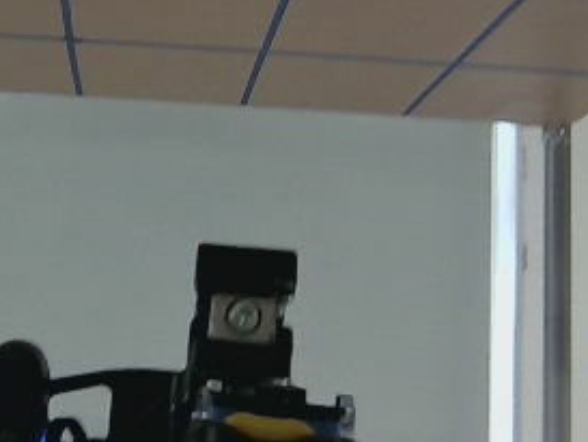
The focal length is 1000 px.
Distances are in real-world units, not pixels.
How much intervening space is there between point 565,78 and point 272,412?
1.125 metres

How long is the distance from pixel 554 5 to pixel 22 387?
873 millimetres

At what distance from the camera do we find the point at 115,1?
3.573 feet

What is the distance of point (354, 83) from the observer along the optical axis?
1365 millimetres

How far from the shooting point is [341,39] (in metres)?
1.199

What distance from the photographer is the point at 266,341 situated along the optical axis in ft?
0.922

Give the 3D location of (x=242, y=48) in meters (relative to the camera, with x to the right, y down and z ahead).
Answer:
(-0.064, -0.211, 1.234)

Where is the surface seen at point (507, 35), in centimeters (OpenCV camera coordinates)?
(23.9, -21.0, 118.5)

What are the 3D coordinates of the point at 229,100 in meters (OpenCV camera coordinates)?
(-0.093, -0.174, 1.448)

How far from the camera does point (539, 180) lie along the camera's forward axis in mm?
1547

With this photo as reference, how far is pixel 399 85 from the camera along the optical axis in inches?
53.60

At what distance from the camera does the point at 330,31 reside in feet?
3.855

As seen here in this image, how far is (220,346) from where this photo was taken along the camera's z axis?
0.285 meters

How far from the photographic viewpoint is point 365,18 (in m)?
1.137
